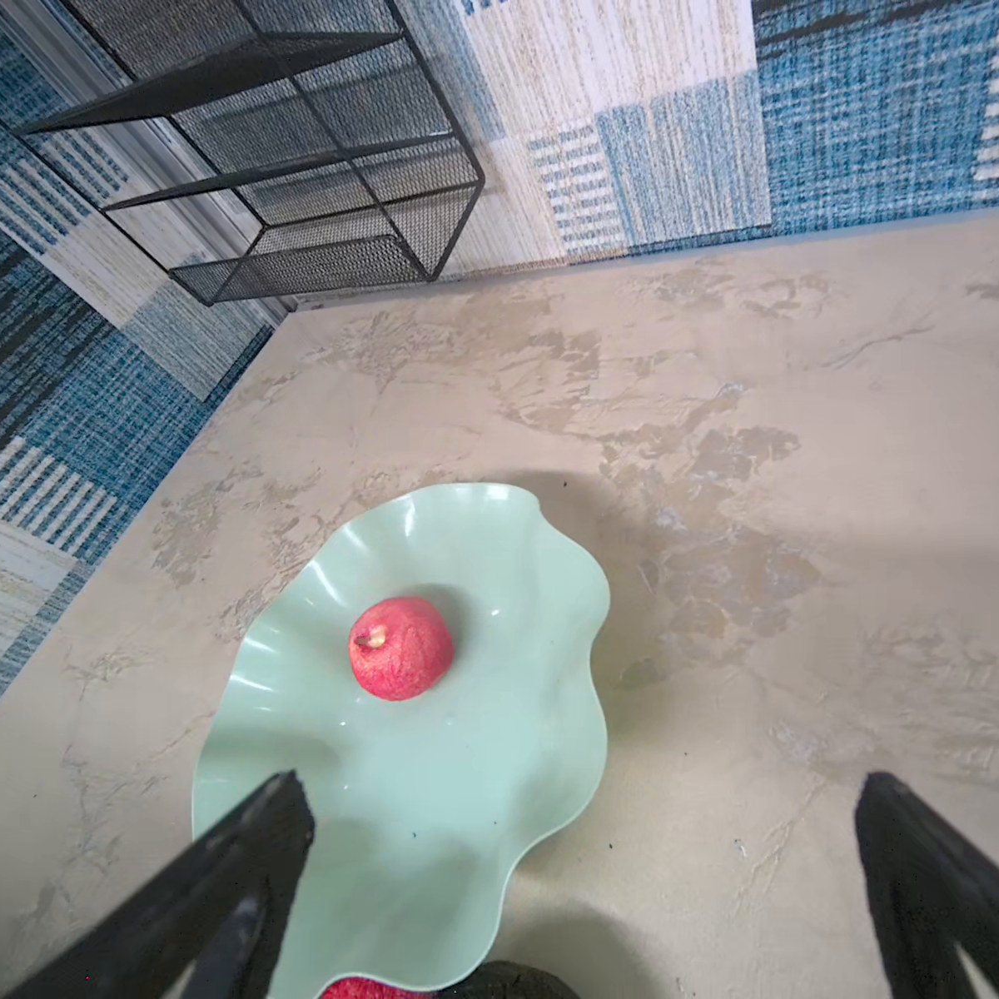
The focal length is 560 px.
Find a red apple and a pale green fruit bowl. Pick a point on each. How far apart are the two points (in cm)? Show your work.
Red apple: pixel (400, 647), depth ≈ 30.7 cm
Pale green fruit bowl: pixel (444, 778), depth ≈ 30.2 cm
Offset across the image ≈ 7.0 cm
Depth offset = 30.7 - 30.2 = 0.5 cm
Straight-line distance = sqrt(offset across the image^2 + depth offset^2) = sqrt(7.0^2 + 0.5^2) = 7.0 cm
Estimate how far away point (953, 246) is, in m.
0.380
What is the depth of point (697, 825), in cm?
25.1
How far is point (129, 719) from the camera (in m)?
0.421
